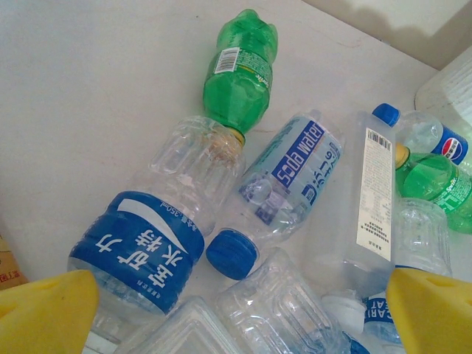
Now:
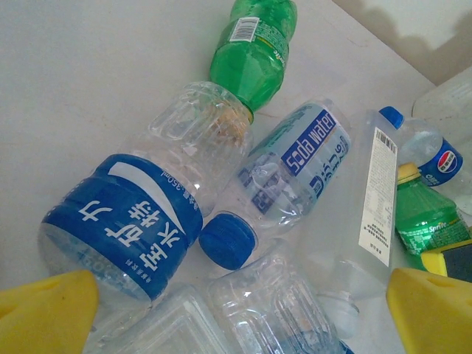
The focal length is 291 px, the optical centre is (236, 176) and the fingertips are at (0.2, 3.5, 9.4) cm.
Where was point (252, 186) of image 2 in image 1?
[248, 202]
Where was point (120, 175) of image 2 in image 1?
[127, 210]
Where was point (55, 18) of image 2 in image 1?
[67, 80]
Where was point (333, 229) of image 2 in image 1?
[332, 232]
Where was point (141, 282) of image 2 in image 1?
[153, 298]
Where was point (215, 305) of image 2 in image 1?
[224, 316]
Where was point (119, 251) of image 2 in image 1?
[130, 274]
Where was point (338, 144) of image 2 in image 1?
[328, 150]
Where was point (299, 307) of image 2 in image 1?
[299, 308]
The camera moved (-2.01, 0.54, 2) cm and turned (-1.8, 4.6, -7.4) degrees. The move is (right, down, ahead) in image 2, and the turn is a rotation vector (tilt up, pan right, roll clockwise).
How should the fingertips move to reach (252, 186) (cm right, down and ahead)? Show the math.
In image 1: (248, 202)
Lens distortion: small
Without the rotation = (248, 202) rotated by (1.8, -4.6, 7.4) degrees = (222, 193)
Disparity in x = 222 - 252 = -30 px
Pixels from centre = 222 - 236 = -14 px
Depth = (focal length * move right - pixels from centre * move ahead) / disparity = (291 * (-2.01) - (-14) * 2) / (-30) = (-584.91 - (-28)) / (-30) = -556.91 / (-30) = 18.6 cm
Right of the camera = (x - centre x) * depth / focal length = (252 - 236) * 18.6 / 291 = 1.0 cm
Down from the camera = (y - centre y) * depth / focal length = (186 - 176) * 18.6 / 291 = 0.6 cm
From the fingertips = (right, down, depth) - fingertips = (1.0, 0.6, 18.6) - (0.2, 3.5, 9.4) = (0.8, -2.9, 9.2) cm
Between the fingers? no
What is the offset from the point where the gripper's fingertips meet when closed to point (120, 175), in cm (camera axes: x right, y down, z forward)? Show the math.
In image 1: (127, 210)
Lens distortion: small
Without the rotation = (127, 210) rotated by (1.8, -4.6, 7.4) degrees = (97, 186)
Disparity in x = 97 - 120 = -23 px
Pixels from centre = 97 - 236 = -139 px
Depth = (focal length * move right - pixels from centre * move ahead) / disparity = (291 * (-2.01) - (-139) * 2) / (-23) = (-584.91 - (-278)) / (-23) = -306.91 / (-23) = 13.3 cm
Right of the camera = (x - centre x) * depth / focal length = (120 - 236) * 13.3 / 291 = -5.3 cm
Down from the camera = (y - centre y) * depth / focal length = (175 - 176) * 13.3 / 291 = 0.0 cm
From the fingertips = (right, down, depth) - fingertips = (-5.3, 0.0, 13.3) - (0.2, 3.5, 9.4) = (-5.5, -3.5, 3.9) cm
Between the fingers? no
